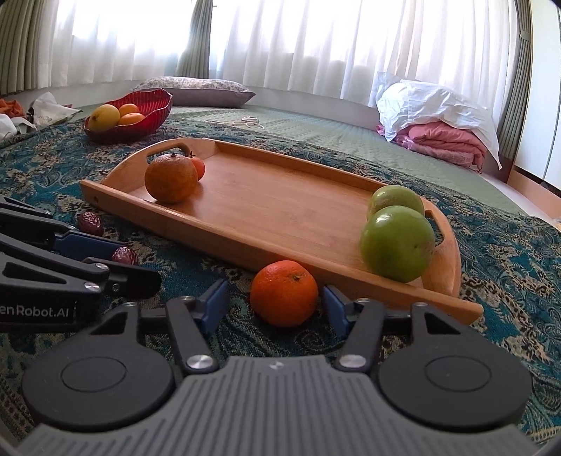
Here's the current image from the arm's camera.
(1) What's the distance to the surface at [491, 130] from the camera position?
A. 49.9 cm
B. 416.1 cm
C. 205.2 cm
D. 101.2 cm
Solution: D
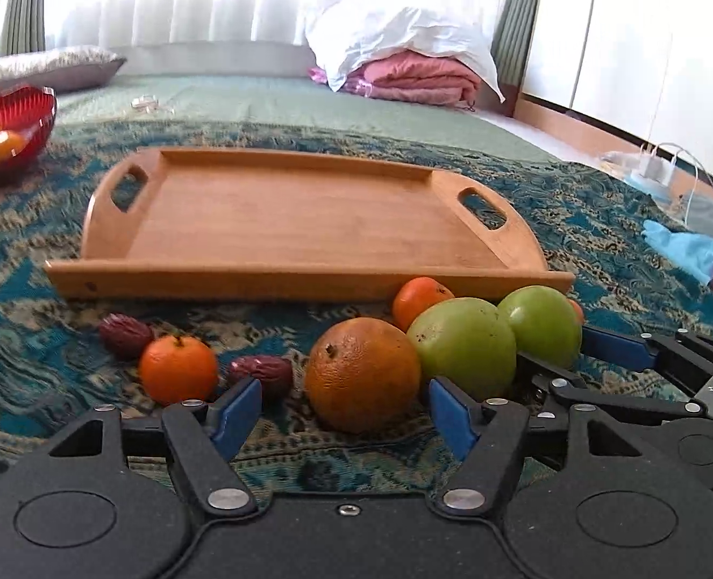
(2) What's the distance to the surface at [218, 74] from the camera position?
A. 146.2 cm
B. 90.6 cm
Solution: A
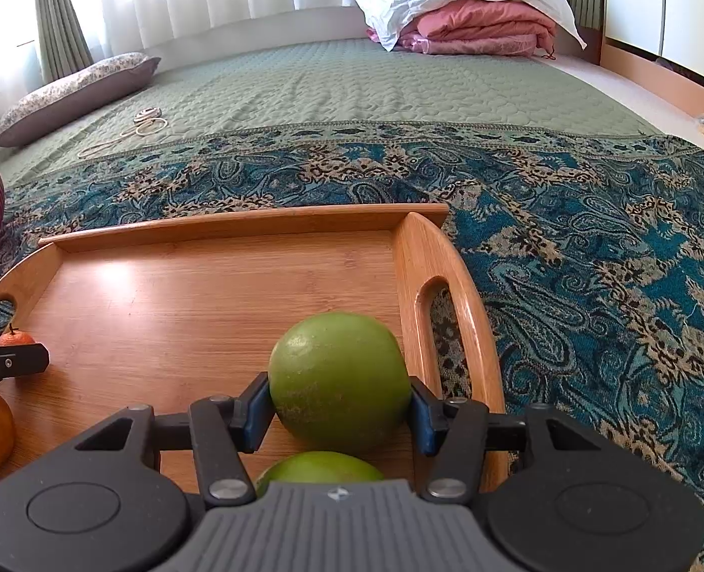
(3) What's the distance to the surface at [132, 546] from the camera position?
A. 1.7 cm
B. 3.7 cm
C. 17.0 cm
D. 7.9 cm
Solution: B
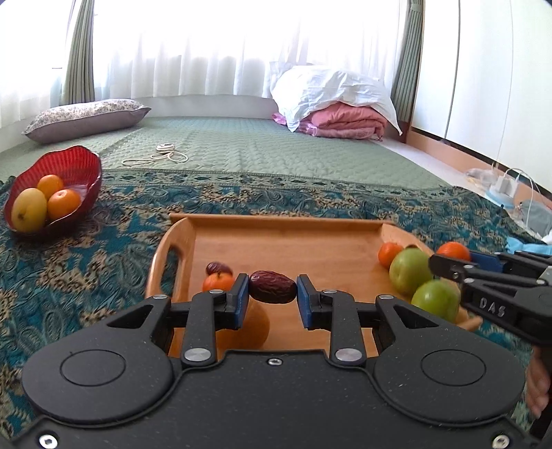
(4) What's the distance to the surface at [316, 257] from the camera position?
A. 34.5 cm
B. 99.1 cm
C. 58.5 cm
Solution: A
